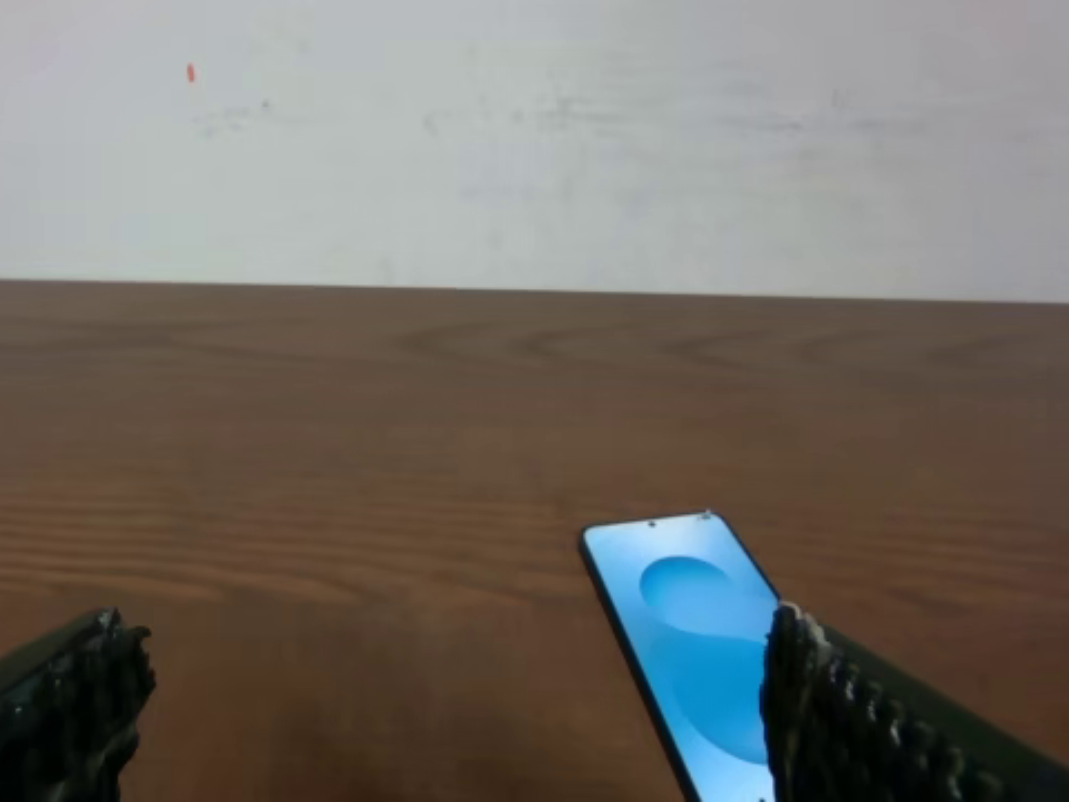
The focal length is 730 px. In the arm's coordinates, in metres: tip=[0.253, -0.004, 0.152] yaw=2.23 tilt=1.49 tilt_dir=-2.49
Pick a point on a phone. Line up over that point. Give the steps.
Phone: pixel (682, 582)
Where the gripper would land: below the image
Error right in the image ≈ 0.101 m
Error up in the image ≈ 0.170 m
Image right, in the arm's axes = (cos(yaw), sin(yaw)) = (cos(2.23), sin(2.23)) = (-0.612, 0.790)
Image up, in the arm's axes = (-sin(yaw), cos(yaw)) = (-0.790, -0.612)
Move = error right · image right + error up · image up = 0.101 · (-0.612, 0.790) + 0.170 · (-0.790, -0.612) = (-0.196, -0.024) m
New position = tip + move = (0.253, -0.004) + (-0.196, -0.024) = (0.057, -0.028) m
Length of the move = √((-0.196)² + (-0.024)²) = 0.197 m
Already lined up (within 0.02 m)? 0.197 ≥ 0.02, so no
